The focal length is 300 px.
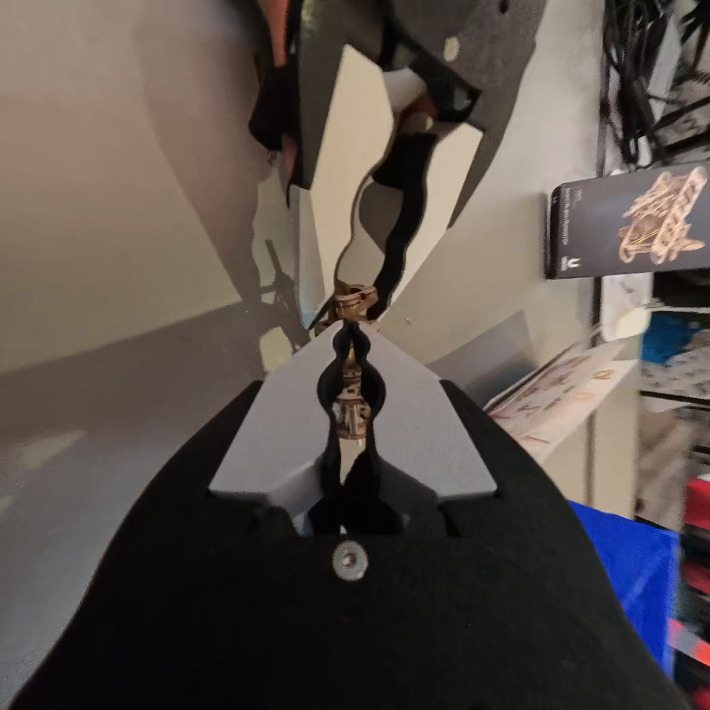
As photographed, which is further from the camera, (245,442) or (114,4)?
(114,4)

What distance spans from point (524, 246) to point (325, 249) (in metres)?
0.28

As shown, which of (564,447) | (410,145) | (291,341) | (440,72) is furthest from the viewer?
(564,447)

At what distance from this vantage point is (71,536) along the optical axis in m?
0.14

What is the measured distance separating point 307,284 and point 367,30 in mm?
83

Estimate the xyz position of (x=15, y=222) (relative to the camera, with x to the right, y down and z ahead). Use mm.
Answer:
(-142, -55, 125)

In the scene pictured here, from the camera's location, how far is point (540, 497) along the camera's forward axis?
0.06m

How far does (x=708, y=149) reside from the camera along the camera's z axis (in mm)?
1704

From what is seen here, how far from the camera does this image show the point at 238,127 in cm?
16.4

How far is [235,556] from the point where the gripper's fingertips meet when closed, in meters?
0.12

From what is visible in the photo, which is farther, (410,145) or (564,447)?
(564,447)

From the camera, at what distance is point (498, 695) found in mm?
37

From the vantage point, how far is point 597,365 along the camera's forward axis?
245 mm

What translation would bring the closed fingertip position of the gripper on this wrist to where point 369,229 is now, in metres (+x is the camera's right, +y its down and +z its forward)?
(0.009, -0.058, 0.022)

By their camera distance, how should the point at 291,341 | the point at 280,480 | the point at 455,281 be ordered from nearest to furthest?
the point at 280,480
the point at 291,341
the point at 455,281

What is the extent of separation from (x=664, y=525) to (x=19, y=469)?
4317mm

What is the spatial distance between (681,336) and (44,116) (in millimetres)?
2540

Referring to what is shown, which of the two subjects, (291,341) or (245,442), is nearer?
(245,442)

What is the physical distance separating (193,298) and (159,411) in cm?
6.3

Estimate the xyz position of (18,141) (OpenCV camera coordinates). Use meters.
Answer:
(-0.139, -0.088, 0.123)

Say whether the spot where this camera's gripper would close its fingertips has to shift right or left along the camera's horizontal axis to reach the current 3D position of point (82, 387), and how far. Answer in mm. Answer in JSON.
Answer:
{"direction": "left", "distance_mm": 128}

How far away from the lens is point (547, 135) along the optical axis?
0.31 m

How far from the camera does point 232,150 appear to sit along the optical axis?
0.537ft

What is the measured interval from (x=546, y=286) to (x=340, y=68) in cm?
32.8

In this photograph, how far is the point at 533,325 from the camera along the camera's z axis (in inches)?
12.94

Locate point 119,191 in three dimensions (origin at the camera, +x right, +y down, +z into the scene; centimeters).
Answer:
(-11.1, -7.7, 14.1)

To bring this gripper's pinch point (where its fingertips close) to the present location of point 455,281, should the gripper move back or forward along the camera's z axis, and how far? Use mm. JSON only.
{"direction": "forward", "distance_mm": 109}
